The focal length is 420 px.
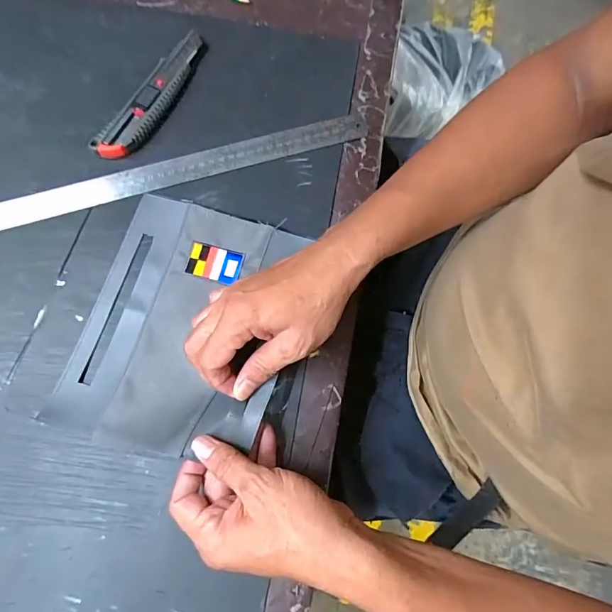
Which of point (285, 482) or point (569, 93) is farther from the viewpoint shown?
point (569, 93)

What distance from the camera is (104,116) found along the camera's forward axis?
42.0cm

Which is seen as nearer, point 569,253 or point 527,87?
point 569,253

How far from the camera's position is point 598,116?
0.325m

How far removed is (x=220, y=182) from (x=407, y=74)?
0.933 meters

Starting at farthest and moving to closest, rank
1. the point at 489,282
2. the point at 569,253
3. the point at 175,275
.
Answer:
the point at 175,275 → the point at 489,282 → the point at 569,253

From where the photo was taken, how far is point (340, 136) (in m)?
0.421

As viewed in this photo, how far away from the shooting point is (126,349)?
0.361m

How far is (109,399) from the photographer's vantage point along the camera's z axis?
34.1 cm

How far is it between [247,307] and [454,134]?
213 mm

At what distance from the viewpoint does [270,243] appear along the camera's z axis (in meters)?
0.386

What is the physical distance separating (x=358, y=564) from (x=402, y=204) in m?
0.241

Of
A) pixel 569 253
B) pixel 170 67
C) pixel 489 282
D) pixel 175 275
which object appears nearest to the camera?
pixel 569 253

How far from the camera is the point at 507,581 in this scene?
28.3 cm

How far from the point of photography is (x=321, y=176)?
0.412 meters

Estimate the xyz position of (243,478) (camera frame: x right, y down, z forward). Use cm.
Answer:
(-4.2, 11.5, 27.6)

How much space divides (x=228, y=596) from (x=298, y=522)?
0.120 metres

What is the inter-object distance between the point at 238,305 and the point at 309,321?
0.166 feet

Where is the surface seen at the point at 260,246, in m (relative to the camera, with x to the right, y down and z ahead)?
(-0.042, -0.055, 0.385)

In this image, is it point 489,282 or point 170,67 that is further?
point 170,67

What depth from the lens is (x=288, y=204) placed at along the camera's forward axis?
398 millimetres

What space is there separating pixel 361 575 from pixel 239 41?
0.501 m

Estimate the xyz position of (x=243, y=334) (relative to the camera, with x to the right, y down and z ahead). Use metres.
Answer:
(-0.044, 0.020, 0.293)
